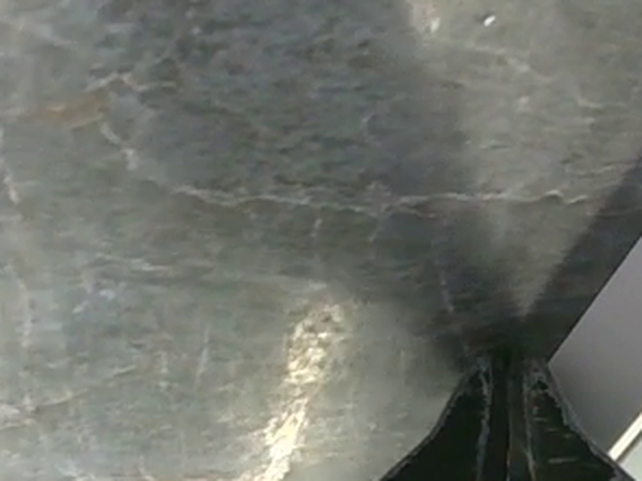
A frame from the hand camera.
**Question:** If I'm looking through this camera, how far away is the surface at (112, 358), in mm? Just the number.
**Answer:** 134

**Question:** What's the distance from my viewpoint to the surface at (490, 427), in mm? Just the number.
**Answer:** 106

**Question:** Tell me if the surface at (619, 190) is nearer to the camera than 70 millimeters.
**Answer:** nope

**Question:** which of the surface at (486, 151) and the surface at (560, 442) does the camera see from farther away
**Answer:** surface at (486, 151)

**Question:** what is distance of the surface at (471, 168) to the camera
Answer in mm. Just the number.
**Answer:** 122

